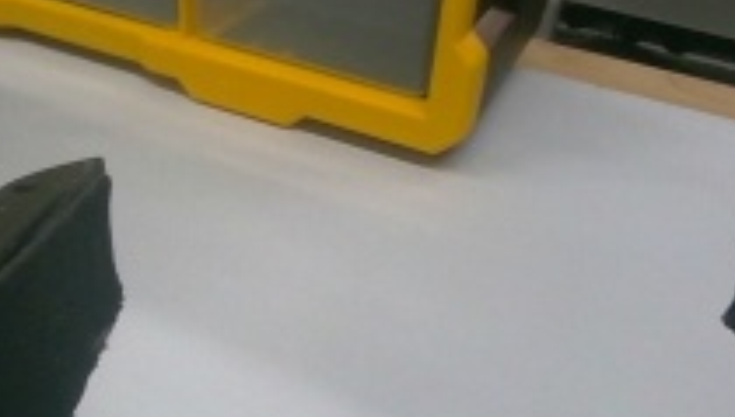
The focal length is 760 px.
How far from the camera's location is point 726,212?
308 millimetres

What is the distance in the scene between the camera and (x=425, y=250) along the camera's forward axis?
26.8 cm

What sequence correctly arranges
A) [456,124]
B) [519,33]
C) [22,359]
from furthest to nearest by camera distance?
1. [519,33]
2. [456,124]
3. [22,359]

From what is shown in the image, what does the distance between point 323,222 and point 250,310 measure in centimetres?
5.2

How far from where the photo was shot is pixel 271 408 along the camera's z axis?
20.6 cm

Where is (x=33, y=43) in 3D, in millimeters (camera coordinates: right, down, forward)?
(-169, -83, 375)

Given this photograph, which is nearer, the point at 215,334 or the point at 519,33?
the point at 215,334

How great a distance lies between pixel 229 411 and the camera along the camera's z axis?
0.204 metres

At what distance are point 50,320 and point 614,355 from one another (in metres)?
0.192

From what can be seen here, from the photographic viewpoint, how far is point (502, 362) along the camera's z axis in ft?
0.749

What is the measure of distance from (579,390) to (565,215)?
0.090 metres

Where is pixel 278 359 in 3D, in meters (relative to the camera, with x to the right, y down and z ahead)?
(-0.026, 0.043, 0.221)

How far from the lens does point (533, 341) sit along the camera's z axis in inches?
9.32

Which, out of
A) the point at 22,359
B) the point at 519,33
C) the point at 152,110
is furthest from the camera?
the point at 519,33

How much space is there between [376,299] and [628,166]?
0.147 meters

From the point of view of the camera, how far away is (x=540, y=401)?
0.715 ft

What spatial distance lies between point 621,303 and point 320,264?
0.330 feet

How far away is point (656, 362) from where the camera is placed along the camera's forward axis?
23.4cm

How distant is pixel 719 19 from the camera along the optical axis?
167.0 cm

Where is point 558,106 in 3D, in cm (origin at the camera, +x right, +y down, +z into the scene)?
(9.3, -5.0, 37.1)

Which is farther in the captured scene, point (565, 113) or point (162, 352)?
point (565, 113)

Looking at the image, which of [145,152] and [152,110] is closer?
[145,152]

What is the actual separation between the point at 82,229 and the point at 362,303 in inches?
6.41
